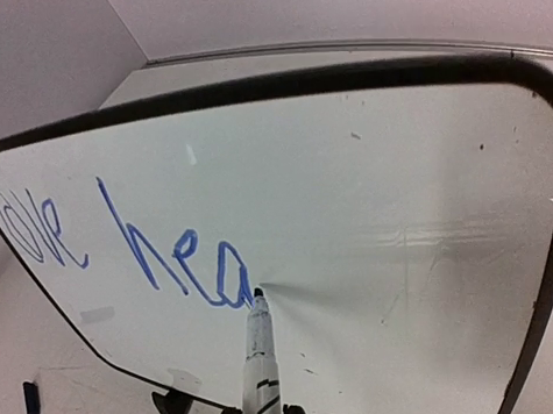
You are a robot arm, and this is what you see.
Query: From the camera, how far is pixel (487, 361)?
A: 25.1 cm
B: 52.5 cm
C: 12.0 cm
Result: C
Query: What's the depth of pixel (375, 229) in this frame?
A: 14.9 cm
B: 7.5 cm
C: 5.3 cm
D: 10.6 cm
Result: D
Query: i need the depth for pixel (292, 302)
A: 33.4 cm
B: 51.4 cm
C: 14.1 cm
D: 21.7 cm
Result: C
Query: Which is further into the scene, pixel (255, 350) or pixel (467, 85)?
A: pixel (467, 85)
B: pixel (255, 350)
Result: B
Query: How far is pixel (270, 300) from where the picture was taken?
A: 7.6 cm
B: 14.6 cm
Result: B
Query: Report the point-to-point distance between pixel (270, 300) and pixel (487, 361).
A: 4.9 cm
B: 8.3 cm
C: 2.9 cm
Result: B
Query: Pixel (513, 366) — depth?
A: 2.5 cm
B: 11.7 cm
C: 5.4 cm
D: 25.0 cm
Result: B
Query: what is distance between pixel (467, 85) and pixel (513, 366)
A: 20.1 cm
B: 10.2 cm
Result: B
